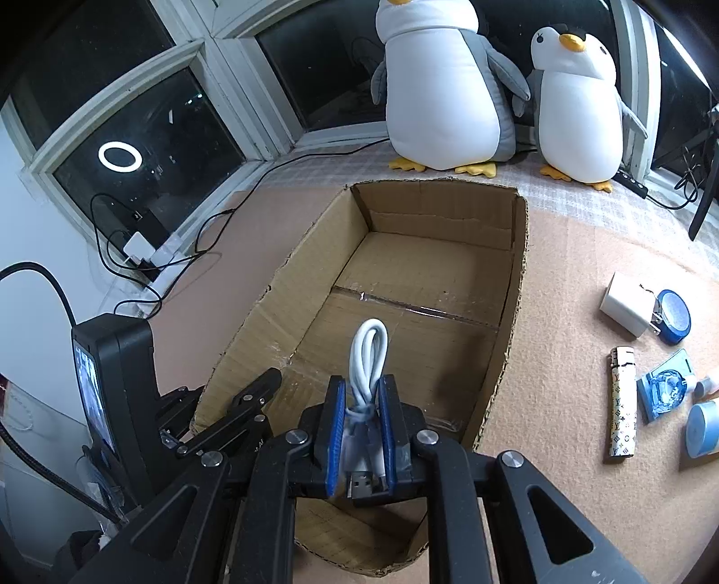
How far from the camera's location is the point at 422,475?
0.219ft

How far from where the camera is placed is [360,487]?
9.7 cm

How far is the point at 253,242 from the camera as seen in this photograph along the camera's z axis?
0.375 meters

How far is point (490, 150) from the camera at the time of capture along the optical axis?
0.275 meters

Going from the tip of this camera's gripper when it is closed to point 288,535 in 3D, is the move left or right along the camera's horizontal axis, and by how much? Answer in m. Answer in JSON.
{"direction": "left", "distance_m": 0.017}

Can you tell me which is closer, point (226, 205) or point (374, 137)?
point (374, 137)

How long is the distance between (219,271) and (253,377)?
23.2 cm

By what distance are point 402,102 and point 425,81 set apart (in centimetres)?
4.6

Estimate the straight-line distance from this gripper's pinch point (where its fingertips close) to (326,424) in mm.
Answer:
45

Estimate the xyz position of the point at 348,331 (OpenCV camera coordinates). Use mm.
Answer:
(-10, 16, 232)

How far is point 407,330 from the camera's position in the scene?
0.702 feet

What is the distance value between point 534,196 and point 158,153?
649 millimetres

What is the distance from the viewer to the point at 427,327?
210mm

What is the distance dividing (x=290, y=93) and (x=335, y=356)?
0.596 meters

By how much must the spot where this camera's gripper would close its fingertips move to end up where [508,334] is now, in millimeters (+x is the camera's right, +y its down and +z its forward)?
(76, -25, 2)

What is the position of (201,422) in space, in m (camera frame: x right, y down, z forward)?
(-0.116, 0.080, 0.167)

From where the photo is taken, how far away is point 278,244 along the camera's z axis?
0.348 meters

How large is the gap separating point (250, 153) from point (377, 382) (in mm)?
652

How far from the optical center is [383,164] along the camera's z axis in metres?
0.387

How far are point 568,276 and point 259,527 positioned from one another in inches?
10.42

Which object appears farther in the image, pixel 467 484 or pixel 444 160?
pixel 444 160

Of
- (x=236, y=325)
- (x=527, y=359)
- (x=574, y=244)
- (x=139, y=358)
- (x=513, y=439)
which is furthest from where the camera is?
(x=236, y=325)

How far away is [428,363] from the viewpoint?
0.194 metres

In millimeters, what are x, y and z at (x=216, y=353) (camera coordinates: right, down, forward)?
(-161, 46, 278)

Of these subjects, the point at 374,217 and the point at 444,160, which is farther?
the point at 444,160

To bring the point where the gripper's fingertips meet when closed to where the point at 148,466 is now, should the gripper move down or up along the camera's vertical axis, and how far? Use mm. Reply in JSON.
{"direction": "down", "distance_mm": 29}

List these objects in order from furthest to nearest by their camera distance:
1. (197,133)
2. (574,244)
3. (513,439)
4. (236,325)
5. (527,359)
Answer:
(197,133), (236,325), (574,244), (527,359), (513,439)
